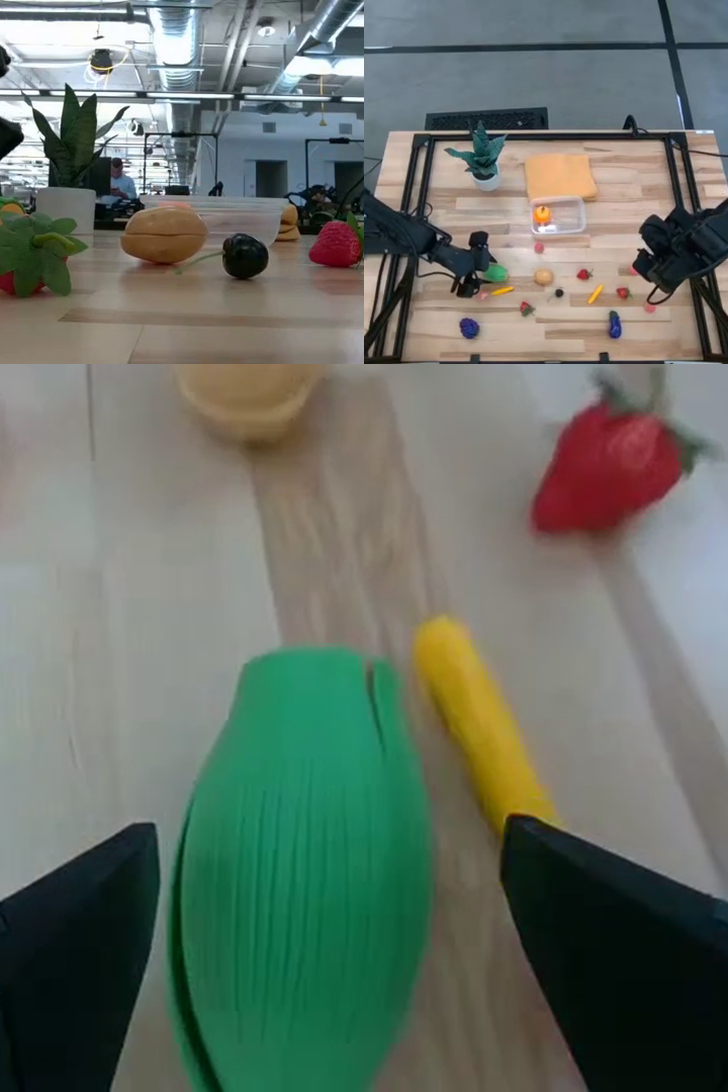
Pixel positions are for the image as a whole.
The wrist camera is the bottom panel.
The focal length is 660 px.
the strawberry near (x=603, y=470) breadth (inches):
1.2
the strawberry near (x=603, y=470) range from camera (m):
0.164
